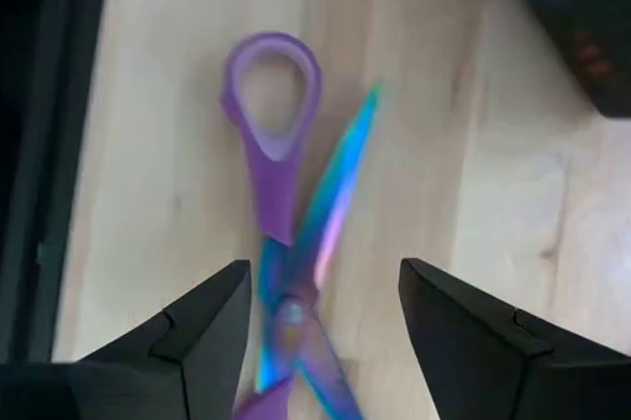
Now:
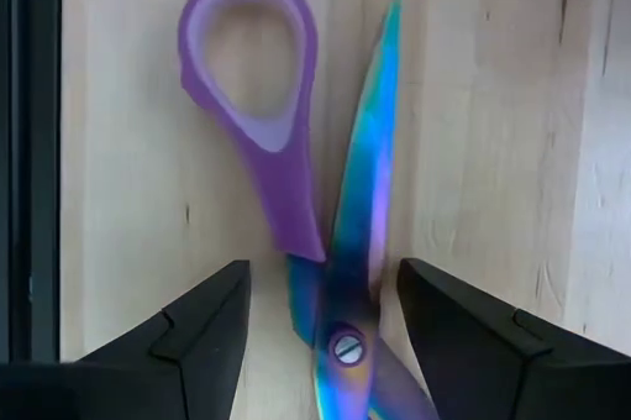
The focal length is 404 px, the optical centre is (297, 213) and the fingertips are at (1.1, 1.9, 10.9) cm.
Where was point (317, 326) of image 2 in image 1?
[272, 295]
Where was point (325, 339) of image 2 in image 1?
[276, 306]
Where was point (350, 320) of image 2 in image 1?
[297, 292]
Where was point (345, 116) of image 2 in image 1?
[319, 150]
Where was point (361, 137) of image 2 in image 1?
[337, 164]
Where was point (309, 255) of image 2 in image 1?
[282, 239]
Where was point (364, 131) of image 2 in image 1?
[340, 160]
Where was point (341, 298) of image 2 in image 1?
[293, 276]
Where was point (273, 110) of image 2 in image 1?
[279, 133]
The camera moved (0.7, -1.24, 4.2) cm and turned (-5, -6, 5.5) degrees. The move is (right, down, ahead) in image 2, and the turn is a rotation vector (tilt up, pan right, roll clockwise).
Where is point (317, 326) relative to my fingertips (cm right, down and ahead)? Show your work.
Same point in image 1: (272, 295)
Lens distortion: small
Corrected for the turn = (272, 295) rotated by (5, 6, -5.5) degrees = (321, 259)
Shift in y = 259 - 326 = -67 px
Pixels from centre = 259 - 213 = 46 px
Depth = (focal length * move down - pixels from centre * move ahead) / shift = (404 * (-1.24) - 46 * 4.2) / (-67) = (-500.96 - 193.2) / (-67) = -694.16 / (-67) = 10.4 cm
Right of the camera = (x - centre x) * depth / focal length = (317 - 297) * 10.4 / 404 = 0.5 cm
Down from the camera = (y - centre y) * depth / focal length = (326 - 213) * 10.4 / 404 = 2.9 cm
Offset = (right, down, depth) - fingertips = (0.5, 2.9, 10.4) - (1.1, 1.9, 10.9) = (-0.6, 1.0, -0.5) cm
Would the fingertips close on that exact spot? yes
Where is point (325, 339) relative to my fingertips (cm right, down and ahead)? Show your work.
Same point in image 1: (276, 306)
Lens distortion: small
Corrected for the turn = (276, 306) rotated by (5, 6, -5.5) degrees = (326, 269)
Shift in y = 269 - 339 = -70 px
Pixels from centre = 269 - 213 = 56 px
Depth = (focal length * move down - pixels from centre * move ahead) / shift = (404 * (-1.24) - 56 * 4.2) / (-70) = (-500.96 - 235.2) / (-70) = -736.16 / (-70) = 10.5 cm
Right of the camera = (x - centre x) * depth / focal length = (325 - 297) * 10.5 / 404 = 0.7 cm
Down from the camera = (y - centre y) * depth / focal length = (339 - 213) * 10.5 / 404 = 3.3 cm
Offset = (right, down, depth) - fingertips = (0.7, 3.3, 10.5) - (1.1, 1.9, 10.9) = (-0.4, 1.4, -0.4) cm
Would the fingertips close on that exact spot? maybe
